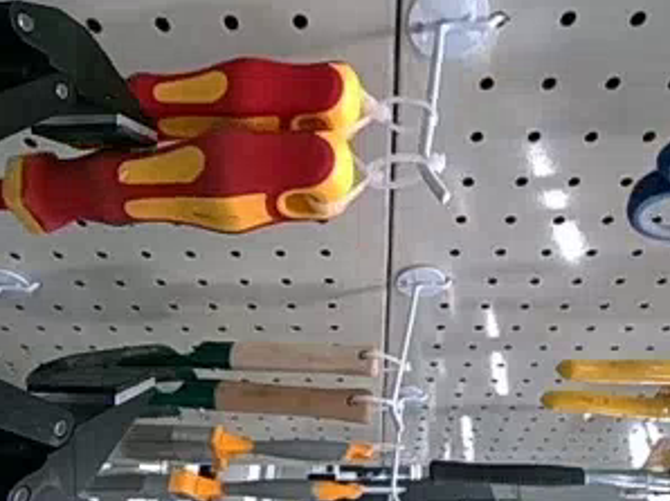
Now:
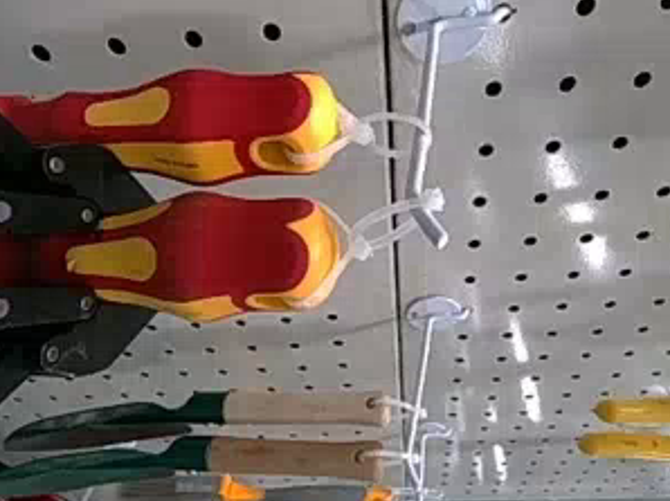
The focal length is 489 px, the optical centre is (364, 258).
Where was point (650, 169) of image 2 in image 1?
[616, 161]
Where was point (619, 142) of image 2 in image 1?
[590, 136]
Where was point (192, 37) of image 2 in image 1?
[230, 21]
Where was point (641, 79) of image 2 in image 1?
[612, 83]
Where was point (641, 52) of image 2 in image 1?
[612, 60]
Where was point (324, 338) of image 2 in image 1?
[320, 300]
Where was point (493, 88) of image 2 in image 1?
[486, 83]
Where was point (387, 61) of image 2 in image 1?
[397, 55]
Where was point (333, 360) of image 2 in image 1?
[326, 322]
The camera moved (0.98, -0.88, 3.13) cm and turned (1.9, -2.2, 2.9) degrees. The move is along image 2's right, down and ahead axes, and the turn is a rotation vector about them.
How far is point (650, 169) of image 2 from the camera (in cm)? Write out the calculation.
In image 1: (616, 161)
Lens distortion: small
With the camera's turn undone = (616, 161) rotated by (-1.9, 2.2, -2.9) degrees = (634, 163)
Disparity in x = 634 - 650 = -16 px
Pixels from centre = 634 - 364 = 270 px
Depth = (focal length * move right - pixels from centre * move ahead) / disparity = (489 * 0.98 - 270 * 3.13) / (-16) = (479.22 - 845.1) / (-16) = -365.88 / (-16) = 22.9 cm
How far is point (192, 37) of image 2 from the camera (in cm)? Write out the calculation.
In image 1: (230, 21)
Lens distortion: small
With the camera's turn undone = (230, 21) rotated by (-1.9, 2.2, -2.9) degrees = (241, 49)
Disparity in x = 241 - 192 = 49 px
Pixels from centre = 241 - 364 = -123 px
Depth = (focal length * move right - pixels from centre * move ahead) / disparity = (489 * 0.98 - (-123) * 3.13) / 49 = (479.22 - (-384.99)) / 49 = 864.21 / 49 = 17.6 cm
